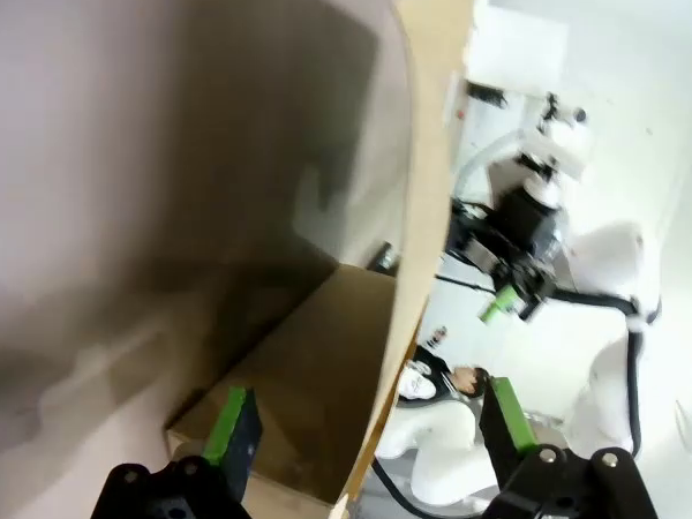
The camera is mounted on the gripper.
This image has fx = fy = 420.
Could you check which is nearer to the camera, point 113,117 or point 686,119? Point 113,117.
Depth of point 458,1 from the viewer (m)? About 0.11 m.
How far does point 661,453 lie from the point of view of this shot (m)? About 1.82 m.
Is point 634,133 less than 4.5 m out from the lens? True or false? True.
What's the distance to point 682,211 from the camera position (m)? About 2.33 m.
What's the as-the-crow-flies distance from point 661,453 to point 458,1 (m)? About 2.85 m.
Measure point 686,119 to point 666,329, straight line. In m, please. About 1.53 m.
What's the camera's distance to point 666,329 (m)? About 2.26 m.
